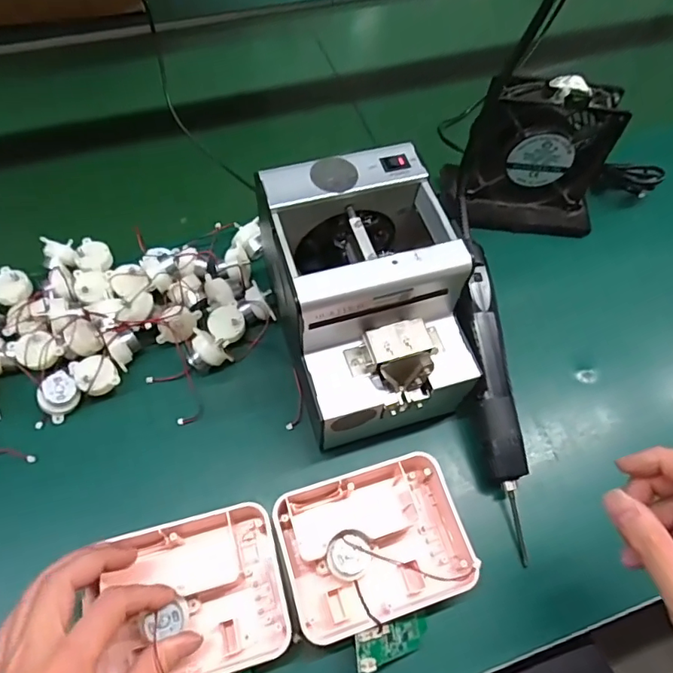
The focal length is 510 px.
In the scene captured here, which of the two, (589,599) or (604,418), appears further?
(604,418)

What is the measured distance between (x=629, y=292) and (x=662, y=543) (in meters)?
0.533

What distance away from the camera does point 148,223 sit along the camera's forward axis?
0.539 metres

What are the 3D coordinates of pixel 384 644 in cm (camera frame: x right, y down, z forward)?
(3.2, 20.5, 34.2)

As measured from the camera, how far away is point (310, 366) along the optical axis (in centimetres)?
37.7

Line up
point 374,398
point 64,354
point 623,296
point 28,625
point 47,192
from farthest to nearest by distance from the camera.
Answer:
point 623,296, point 47,192, point 64,354, point 374,398, point 28,625

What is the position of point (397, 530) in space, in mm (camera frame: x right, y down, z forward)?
(48, 151, 400)

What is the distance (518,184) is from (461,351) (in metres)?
0.228

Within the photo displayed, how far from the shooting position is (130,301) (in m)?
0.438

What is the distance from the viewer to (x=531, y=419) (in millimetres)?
451

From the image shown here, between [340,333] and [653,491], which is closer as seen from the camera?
[653,491]

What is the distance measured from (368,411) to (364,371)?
0.030 metres

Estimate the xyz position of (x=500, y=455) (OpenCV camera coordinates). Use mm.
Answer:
(130, 94, 406)

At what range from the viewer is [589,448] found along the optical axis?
17.37 inches

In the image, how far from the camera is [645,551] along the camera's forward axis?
277mm

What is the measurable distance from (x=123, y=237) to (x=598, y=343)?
0.672 m

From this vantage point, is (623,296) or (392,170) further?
(623,296)

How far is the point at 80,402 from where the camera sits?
432mm

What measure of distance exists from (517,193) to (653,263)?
28.4 centimetres

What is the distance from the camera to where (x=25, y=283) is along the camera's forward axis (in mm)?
466

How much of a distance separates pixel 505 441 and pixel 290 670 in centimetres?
23.7

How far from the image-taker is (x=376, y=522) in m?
0.402

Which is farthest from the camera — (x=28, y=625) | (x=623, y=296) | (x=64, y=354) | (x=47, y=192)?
(x=623, y=296)
